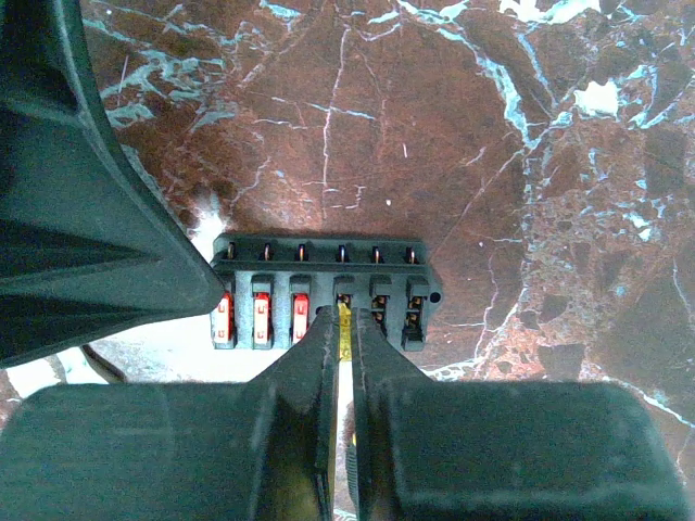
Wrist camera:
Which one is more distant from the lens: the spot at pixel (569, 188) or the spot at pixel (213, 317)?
The spot at pixel (569, 188).
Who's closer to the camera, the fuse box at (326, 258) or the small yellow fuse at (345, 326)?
The small yellow fuse.
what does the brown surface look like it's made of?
it looks like polished marble or a similar stone.
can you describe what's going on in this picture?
a dark gripper is reaching over a black fuse holder with a row of slots, with a yellow fuse at the tips of its jaws. three red fuses sit in the slots on the left, while the ones on the far right look empty. it's all on a reddish-brown surface with pale veins running through it.
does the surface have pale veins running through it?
yes, lots of them
